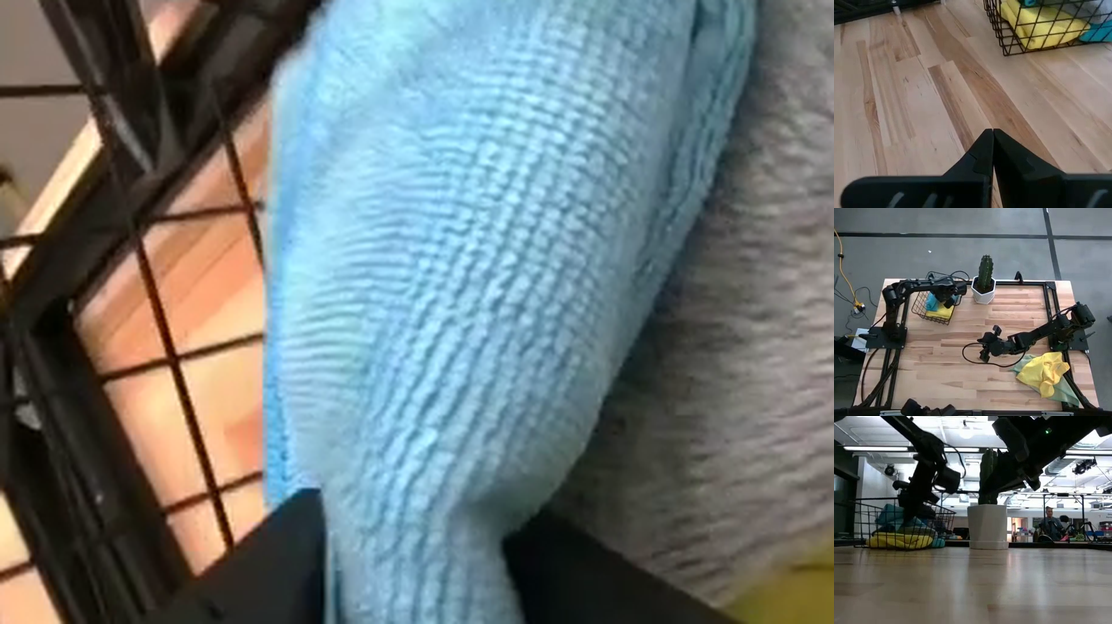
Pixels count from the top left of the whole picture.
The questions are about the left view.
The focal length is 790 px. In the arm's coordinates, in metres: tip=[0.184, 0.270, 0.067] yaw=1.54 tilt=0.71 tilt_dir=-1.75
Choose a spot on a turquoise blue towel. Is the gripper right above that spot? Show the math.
Turquoise blue towel: pixel (412, 606)
Going straight down, the gripper lands at: (621, 419)
Offset right in the picture: about 0.018 m (measured in the arm's xy plane; from this camera angle, the point appears left of the landing spot)
Offset up in the picture: about 0.007 m (measured in the arm's xy plane; from this camera angle, the point appears below the landing spot)
Picture right, in the arm's axes = (cos(yaw), sin(yaw)) = (cos(1.54), sin(1.54)) = (0.031, 1.000)
Picture up, in the arm's axes = (-sin(yaw), cos(yaw)) = (-1.000, 0.031)
Move = offset right * picture right + offset up * picture up = 0.018 * (0.031, 1.000) + 0.007 * (-1.000, 0.031) = (-0.006, 0.018) m
Goal = tip + move = (0.184, 0.270) + (-0.006, 0.018) = (0.178, 0.288) m
Length of the move = sqrt((-0.006)^2 + 0.018^2) = 0.019 m
Lined up (within 0.02 m)? 0.019 < 0.02, so yes
